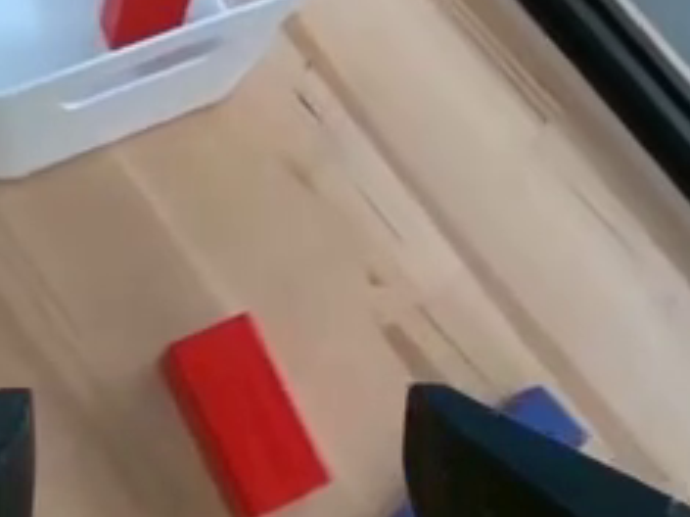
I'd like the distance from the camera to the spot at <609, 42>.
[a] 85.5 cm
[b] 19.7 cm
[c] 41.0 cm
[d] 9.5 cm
c
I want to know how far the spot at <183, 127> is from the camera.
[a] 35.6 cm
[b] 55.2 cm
a
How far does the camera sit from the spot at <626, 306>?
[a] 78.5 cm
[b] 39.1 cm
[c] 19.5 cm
b
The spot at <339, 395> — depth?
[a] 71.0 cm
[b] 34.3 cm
b
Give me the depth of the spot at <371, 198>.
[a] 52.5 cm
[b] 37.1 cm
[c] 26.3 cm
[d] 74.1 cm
b
